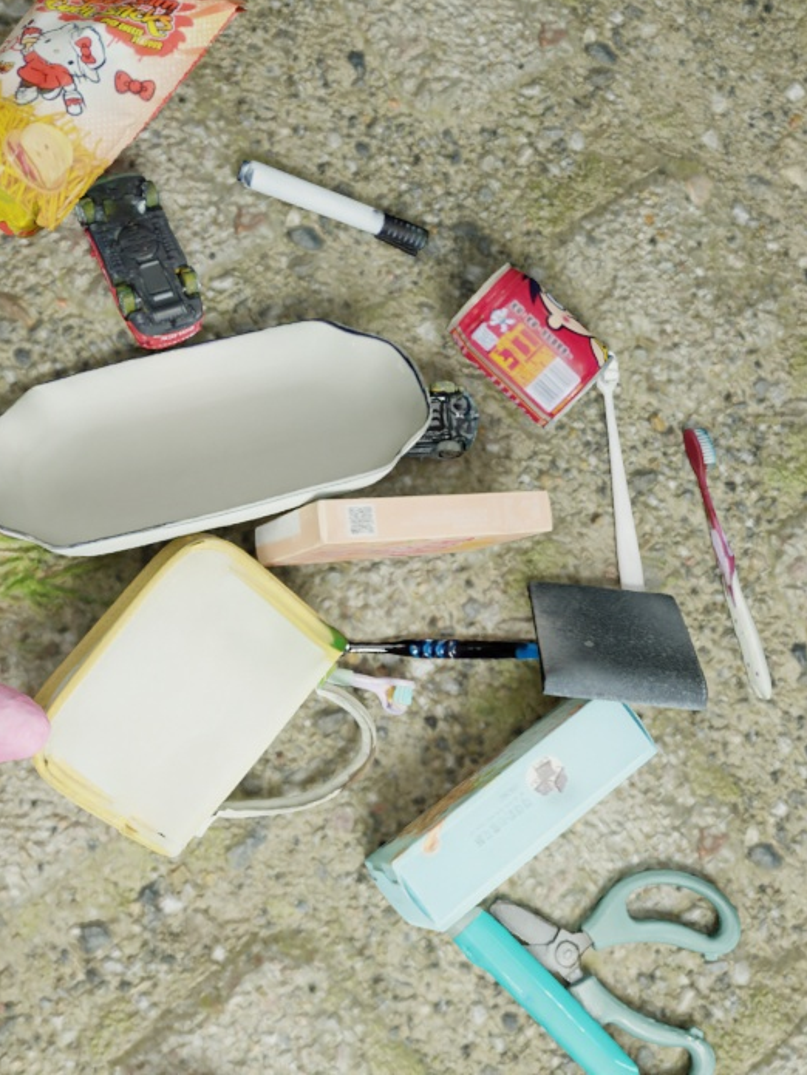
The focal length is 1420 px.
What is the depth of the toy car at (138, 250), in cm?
87.3
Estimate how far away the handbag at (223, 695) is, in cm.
81.6
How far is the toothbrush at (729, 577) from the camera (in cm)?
94.4
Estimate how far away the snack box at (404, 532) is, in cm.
83.6
